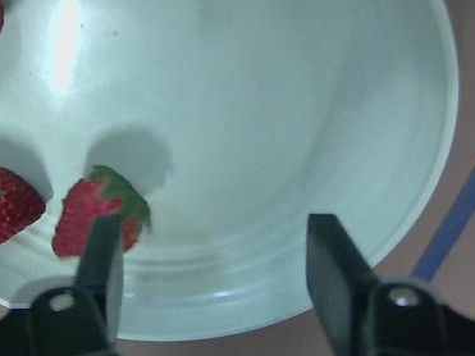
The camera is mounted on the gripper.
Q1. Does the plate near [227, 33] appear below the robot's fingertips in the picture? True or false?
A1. false

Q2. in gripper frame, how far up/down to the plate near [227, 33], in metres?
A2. up: 0.052m

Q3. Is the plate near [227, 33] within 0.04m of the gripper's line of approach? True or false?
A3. false

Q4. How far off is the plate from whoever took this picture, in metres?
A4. 0.192m

